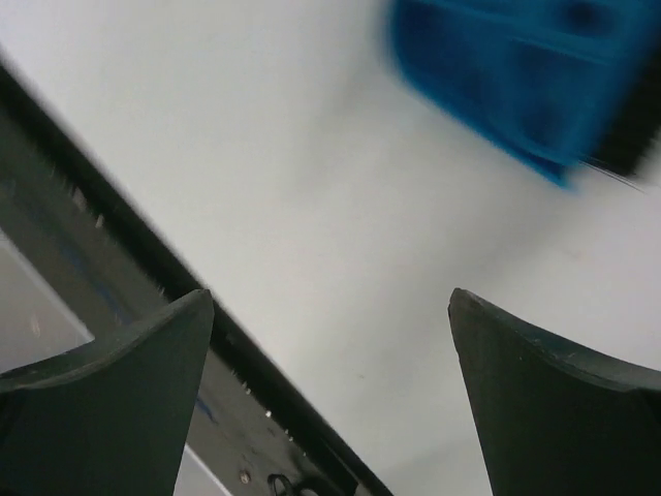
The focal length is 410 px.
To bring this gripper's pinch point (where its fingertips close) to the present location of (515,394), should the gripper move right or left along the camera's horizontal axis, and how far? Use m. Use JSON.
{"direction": "right", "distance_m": 0.045}

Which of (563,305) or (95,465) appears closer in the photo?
(95,465)

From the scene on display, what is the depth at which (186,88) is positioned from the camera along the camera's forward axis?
265 mm

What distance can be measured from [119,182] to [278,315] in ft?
0.54

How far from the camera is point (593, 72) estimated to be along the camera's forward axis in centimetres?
16.9

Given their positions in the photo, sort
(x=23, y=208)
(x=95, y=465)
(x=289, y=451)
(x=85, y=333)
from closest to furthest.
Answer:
(x=95, y=465), (x=289, y=451), (x=23, y=208), (x=85, y=333)

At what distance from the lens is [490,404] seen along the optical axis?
0.364 ft

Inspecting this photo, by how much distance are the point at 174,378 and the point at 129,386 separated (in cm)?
2.4

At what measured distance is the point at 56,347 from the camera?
43.0 cm

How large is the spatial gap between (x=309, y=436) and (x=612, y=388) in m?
0.31

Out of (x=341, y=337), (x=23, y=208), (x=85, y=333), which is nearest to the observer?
(x=341, y=337)

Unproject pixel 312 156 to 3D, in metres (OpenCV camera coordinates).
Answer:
(-0.012, -0.053, 0.245)

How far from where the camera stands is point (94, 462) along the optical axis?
77 millimetres

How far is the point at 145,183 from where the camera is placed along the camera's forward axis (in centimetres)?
31.0

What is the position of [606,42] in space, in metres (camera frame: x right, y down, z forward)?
(0.112, -0.082, 0.164)

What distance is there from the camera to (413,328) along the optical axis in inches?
10.23

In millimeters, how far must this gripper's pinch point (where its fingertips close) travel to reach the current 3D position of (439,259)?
109

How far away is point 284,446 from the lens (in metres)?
0.34

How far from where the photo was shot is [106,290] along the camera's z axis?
0.36 metres

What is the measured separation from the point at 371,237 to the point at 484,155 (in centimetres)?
8.0

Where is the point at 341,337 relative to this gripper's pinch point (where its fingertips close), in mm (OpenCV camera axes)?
(8, 48, 136)

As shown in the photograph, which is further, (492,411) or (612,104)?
(612,104)

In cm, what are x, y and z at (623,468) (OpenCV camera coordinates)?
(4.6, 3.6, 6.3)

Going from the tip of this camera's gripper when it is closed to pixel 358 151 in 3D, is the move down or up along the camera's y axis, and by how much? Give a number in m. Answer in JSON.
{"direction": "up", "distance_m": 0.070}

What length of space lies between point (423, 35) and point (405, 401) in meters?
0.23

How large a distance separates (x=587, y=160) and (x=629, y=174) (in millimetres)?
19

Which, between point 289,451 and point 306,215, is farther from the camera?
point 289,451
